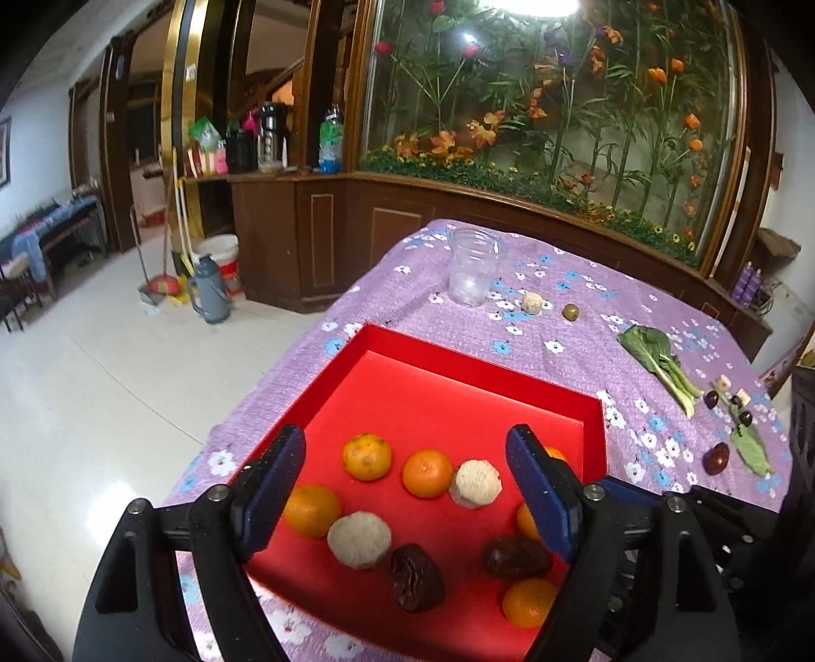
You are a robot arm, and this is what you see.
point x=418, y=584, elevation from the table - 0.8 in
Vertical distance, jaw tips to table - 3.7 in
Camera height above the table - 7.9 in
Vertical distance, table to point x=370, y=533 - 1.1 in
